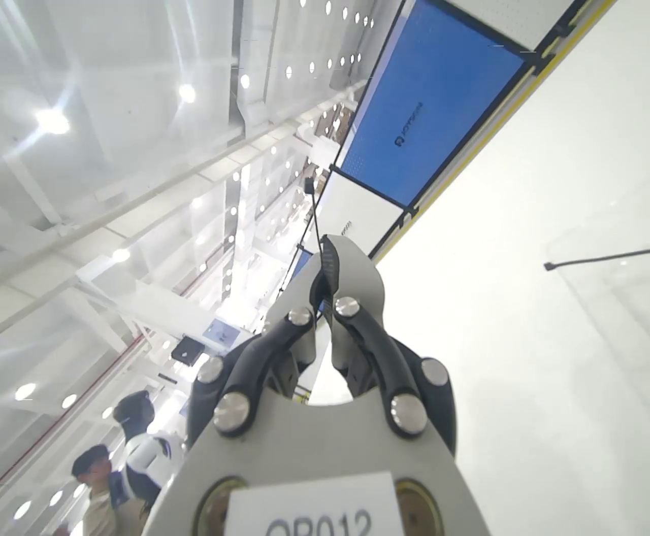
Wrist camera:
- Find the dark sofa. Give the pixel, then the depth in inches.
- I can't spot any dark sofa.
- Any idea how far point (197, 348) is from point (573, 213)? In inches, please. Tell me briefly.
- It comes to 243.4 in.
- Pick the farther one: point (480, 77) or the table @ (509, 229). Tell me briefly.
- Point (480, 77).
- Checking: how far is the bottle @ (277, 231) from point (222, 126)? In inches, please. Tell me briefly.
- No bottle in view, so I can't say.
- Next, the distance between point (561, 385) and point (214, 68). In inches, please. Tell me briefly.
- Straight line: 363.9 in.
